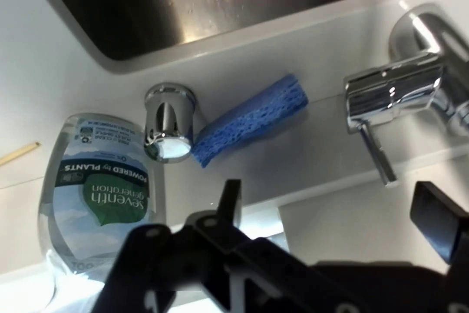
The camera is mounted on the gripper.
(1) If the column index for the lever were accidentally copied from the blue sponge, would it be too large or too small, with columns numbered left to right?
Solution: too small
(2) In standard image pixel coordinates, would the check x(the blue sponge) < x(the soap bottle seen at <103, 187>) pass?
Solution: no
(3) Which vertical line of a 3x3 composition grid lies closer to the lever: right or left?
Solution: right
